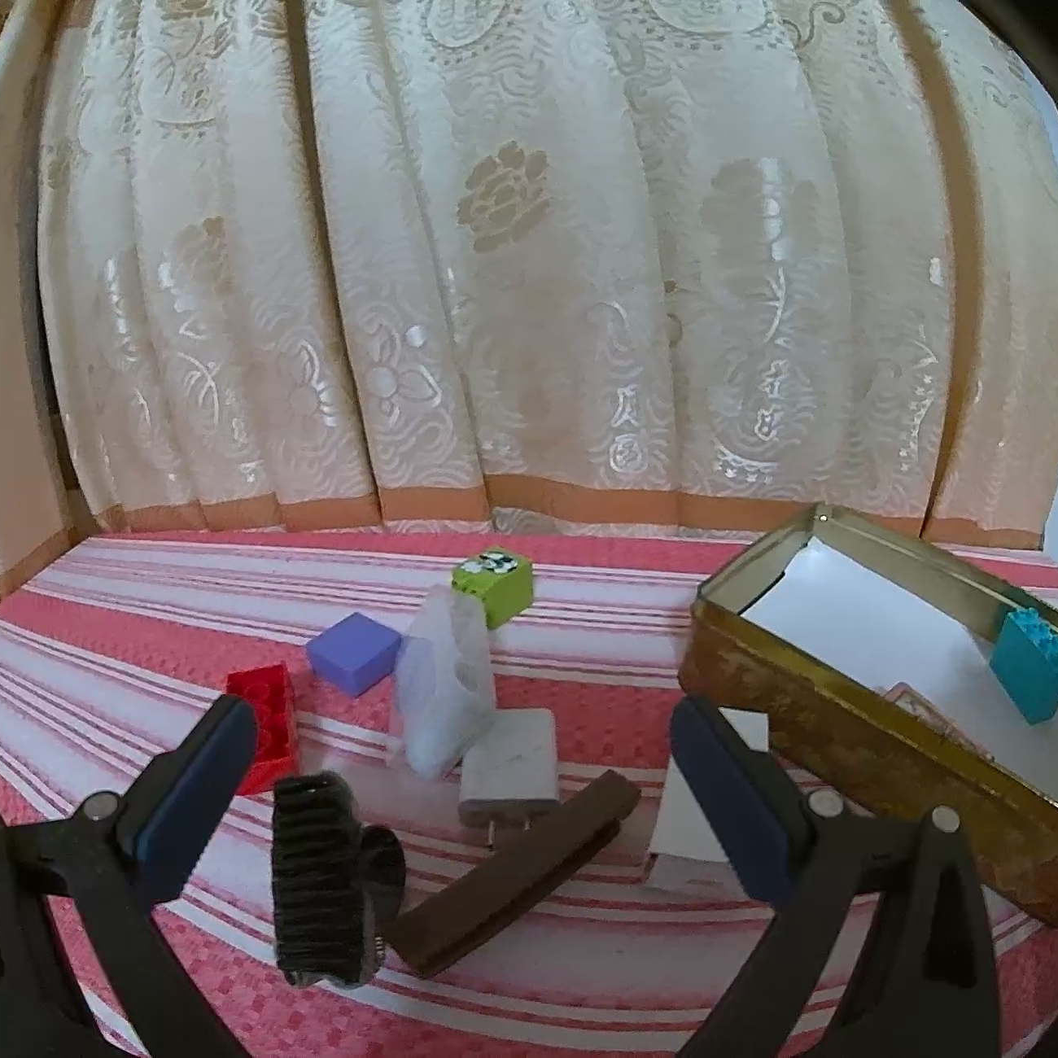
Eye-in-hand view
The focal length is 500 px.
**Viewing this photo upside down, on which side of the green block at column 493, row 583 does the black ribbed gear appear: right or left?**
right

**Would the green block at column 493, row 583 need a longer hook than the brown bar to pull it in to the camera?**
yes

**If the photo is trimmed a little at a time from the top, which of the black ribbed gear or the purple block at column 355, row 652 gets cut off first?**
the purple block

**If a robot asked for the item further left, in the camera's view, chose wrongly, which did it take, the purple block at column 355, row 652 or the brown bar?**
the brown bar

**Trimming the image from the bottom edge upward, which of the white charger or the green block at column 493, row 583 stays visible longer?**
the green block

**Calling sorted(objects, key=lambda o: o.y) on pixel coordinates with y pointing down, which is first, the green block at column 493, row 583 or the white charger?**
the green block

